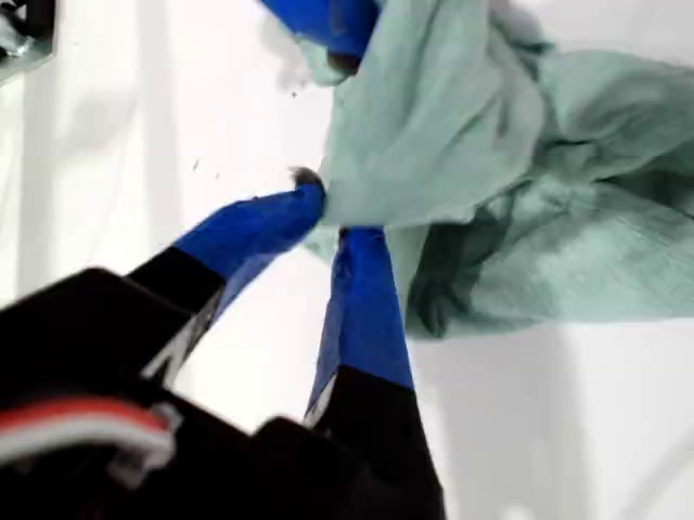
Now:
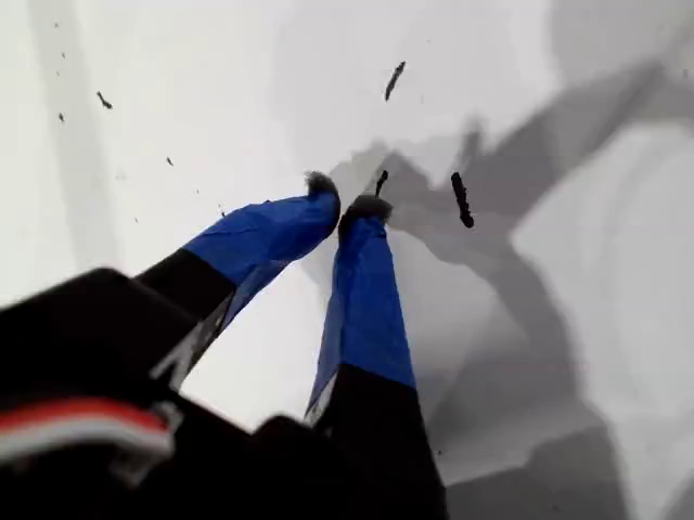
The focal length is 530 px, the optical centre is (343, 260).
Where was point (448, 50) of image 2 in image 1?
out of view
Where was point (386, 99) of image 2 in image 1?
out of view
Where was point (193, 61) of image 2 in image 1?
out of view
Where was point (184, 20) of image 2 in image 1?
out of view
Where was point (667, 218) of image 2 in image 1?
out of view
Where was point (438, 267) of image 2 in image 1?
out of view
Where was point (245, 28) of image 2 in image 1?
out of view
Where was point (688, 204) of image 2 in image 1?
out of view
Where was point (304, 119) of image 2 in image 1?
out of view
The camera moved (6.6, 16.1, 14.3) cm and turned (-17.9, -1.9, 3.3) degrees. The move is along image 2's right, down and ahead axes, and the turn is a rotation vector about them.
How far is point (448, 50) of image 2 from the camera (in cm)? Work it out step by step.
Same point in image 1: out of view, so can't triangulate
Depth ≈ 16.0 cm
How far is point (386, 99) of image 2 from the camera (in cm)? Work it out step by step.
Same point in image 1: out of view, so can't triangulate
Depth ≈ 17.4 cm
